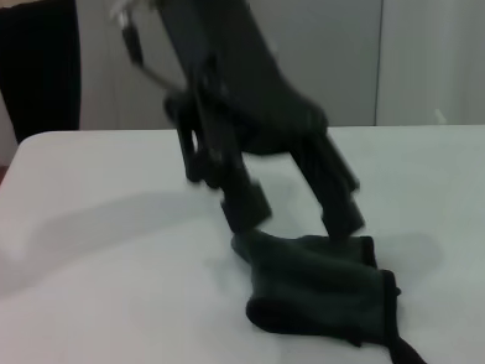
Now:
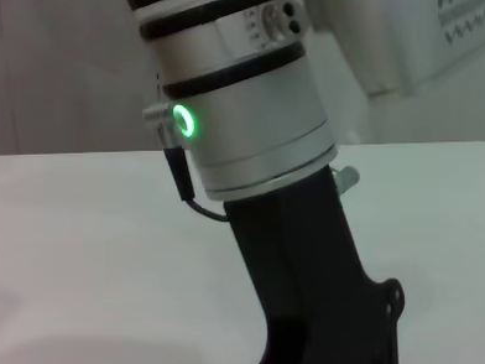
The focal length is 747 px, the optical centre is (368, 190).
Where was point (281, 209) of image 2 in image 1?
moved
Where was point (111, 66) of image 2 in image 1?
hidden
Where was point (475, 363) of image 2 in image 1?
out of view
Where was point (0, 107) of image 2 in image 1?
[103, 82]
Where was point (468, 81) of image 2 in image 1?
out of view
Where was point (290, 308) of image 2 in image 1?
moved
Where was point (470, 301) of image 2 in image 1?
out of view
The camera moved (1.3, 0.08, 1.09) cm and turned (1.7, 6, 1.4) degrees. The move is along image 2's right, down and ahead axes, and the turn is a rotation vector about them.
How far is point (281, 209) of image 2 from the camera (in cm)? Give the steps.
In image 1: it moved, so can't triangulate
Depth ≈ 28.8 cm
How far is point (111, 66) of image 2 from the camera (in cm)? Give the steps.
In image 1: hidden, so can't triangulate
Depth ≈ 178.8 cm
